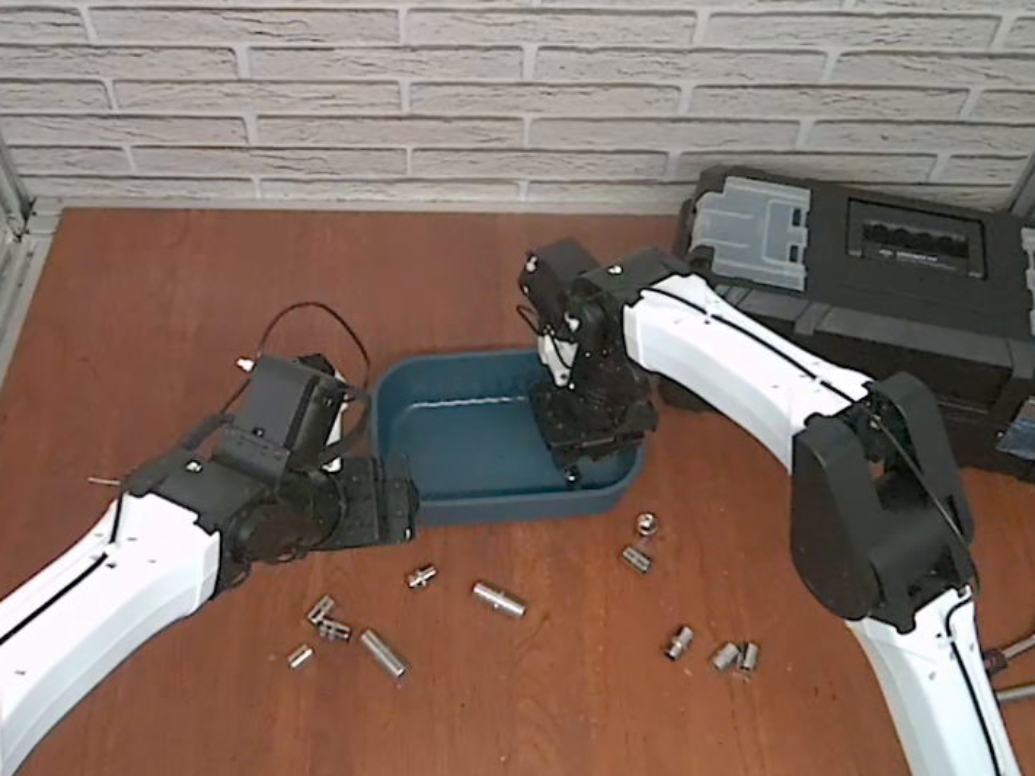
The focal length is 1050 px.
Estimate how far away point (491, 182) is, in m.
1.24
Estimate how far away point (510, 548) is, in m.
0.97
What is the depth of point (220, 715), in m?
0.87
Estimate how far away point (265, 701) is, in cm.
87.3
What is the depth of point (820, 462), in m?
0.59
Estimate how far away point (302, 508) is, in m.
0.71
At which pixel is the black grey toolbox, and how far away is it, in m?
(1003, 310), 0.912 m
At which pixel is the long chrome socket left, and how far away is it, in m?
(377, 647), 0.892 m
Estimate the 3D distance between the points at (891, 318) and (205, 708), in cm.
67.1
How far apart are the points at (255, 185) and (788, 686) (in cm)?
78.8
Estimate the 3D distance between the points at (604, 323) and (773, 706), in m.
0.37
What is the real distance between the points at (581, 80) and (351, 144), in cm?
27.0
